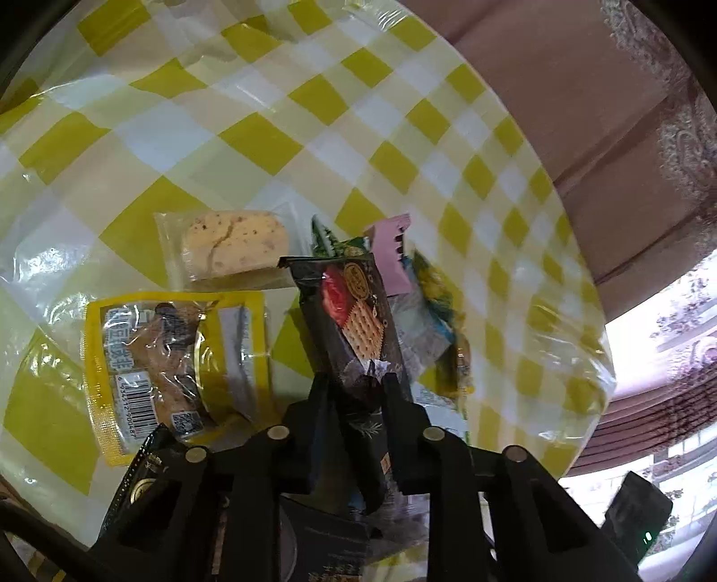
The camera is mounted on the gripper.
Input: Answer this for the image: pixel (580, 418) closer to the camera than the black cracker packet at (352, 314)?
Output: No
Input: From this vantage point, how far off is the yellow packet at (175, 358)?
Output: Roughly 10 cm from the viewpoint.
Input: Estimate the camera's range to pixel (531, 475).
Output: Pixel (531, 475) sits about 5 cm away.
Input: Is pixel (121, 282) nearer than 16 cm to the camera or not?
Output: Yes
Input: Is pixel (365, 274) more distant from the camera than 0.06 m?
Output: Yes
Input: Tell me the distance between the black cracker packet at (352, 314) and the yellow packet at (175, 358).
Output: I get 8 cm.
